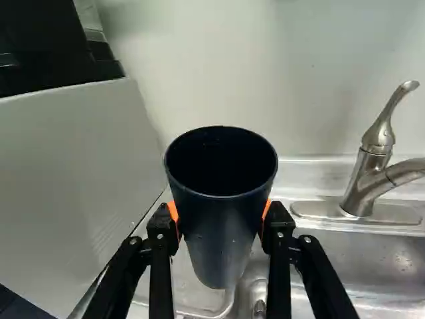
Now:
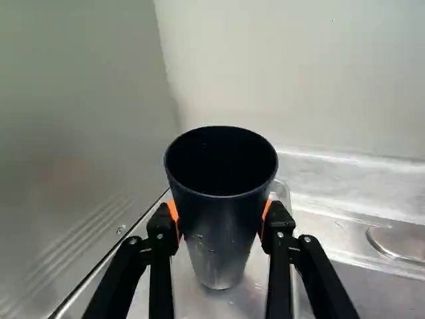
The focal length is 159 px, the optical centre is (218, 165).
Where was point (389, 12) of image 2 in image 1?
[277, 72]
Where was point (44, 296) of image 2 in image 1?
[93, 264]
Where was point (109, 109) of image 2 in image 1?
[118, 151]
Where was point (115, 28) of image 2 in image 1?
[116, 104]
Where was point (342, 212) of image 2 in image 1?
[278, 195]
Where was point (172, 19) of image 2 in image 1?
[148, 80]
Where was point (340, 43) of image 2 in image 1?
[254, 91]
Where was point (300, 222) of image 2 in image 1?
hidden
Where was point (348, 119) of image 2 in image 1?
[270, 134]
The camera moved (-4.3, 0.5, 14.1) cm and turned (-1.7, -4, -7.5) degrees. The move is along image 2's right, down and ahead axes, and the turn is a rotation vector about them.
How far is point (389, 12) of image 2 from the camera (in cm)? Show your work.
In image 1: (277, 72)
Lens distortion: too large to triangulate
Estimated depth ~ 19.1 cm
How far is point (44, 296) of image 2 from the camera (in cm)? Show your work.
In image 1: (93, 264)
Lens distortion: too large to triangulate
Estimated depth ~ 14.8 cm
